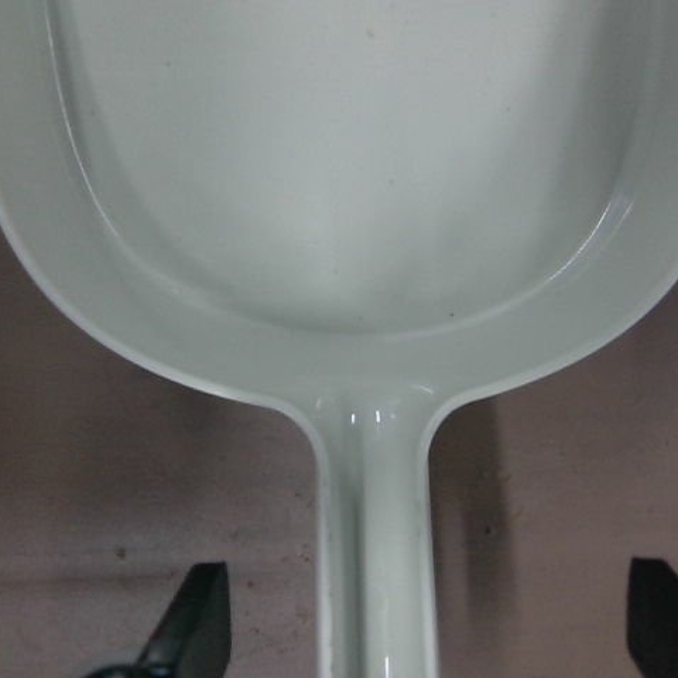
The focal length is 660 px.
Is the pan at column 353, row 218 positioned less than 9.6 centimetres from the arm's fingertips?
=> no
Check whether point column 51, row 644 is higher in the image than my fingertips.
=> no
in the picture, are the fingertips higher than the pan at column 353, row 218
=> no
